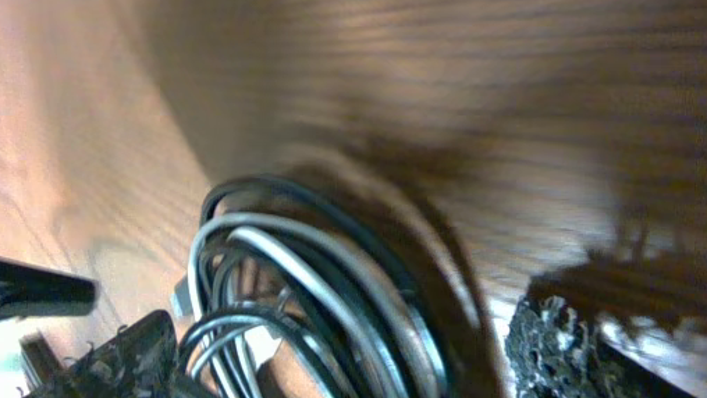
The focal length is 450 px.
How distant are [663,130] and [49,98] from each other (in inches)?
14.54

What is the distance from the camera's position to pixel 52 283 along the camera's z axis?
0.461ft

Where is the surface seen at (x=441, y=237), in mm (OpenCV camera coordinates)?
(21, 9, 109)

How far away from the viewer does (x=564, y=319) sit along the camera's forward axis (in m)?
0.086

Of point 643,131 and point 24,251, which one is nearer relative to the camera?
point 643,131

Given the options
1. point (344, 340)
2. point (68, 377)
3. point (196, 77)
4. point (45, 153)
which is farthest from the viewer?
point (45, 153)

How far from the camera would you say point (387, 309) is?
11.3 centimetres

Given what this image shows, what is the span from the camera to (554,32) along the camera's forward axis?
84 millimetres

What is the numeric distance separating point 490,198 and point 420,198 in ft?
0.059

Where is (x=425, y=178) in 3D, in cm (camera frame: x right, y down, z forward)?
(1.7, -0.5, 10.9)

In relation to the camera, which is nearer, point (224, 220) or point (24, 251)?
point (224, 220)

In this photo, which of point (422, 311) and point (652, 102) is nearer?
point (652, 102)

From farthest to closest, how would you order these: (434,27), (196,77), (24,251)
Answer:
1. (24,251)
2. (196,77)
3. (434,27)

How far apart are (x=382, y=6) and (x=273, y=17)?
1.67 inches

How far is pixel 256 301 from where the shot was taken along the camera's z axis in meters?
0.165

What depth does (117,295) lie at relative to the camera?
284 millimetres

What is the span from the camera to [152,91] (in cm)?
19.9

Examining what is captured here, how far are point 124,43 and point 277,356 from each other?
16.4 cm

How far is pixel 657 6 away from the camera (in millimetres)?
73

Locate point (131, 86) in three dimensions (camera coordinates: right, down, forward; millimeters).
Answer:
(-109, -55, 214)

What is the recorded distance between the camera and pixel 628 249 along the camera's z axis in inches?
3.24
